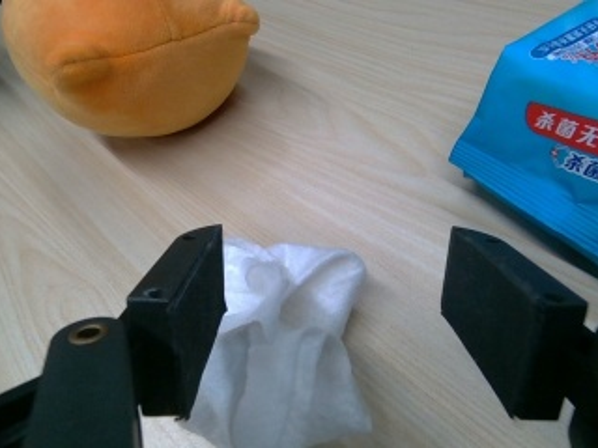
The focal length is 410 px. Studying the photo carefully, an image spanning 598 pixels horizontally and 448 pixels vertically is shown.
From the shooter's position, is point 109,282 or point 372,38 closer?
point 109,282

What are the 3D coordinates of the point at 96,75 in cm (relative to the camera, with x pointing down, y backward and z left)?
(-7.0, -18.9, 9.5)

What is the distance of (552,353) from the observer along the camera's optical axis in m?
0.068

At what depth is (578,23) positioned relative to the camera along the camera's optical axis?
0.156m

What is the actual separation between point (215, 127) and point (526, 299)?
22.3cm

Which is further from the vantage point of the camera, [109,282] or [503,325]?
[109,282]

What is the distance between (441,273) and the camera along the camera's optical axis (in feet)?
0.558

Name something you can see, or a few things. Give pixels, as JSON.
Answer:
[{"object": "crumpled wipe", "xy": [292, 316]}]

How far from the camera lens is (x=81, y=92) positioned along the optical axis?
193 millimetres

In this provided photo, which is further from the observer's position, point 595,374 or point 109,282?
point 109,282

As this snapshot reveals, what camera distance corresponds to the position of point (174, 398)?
0.072 m

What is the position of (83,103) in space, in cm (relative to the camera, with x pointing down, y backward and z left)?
(-5.9, -19.8, 10.6)

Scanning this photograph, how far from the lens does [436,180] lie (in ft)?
0.658

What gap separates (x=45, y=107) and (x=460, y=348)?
33.5 centimetres

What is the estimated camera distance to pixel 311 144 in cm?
23.3

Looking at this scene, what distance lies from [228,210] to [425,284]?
0.343ft

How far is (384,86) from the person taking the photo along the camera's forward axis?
0.254 meters

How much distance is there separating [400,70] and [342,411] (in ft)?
0.712
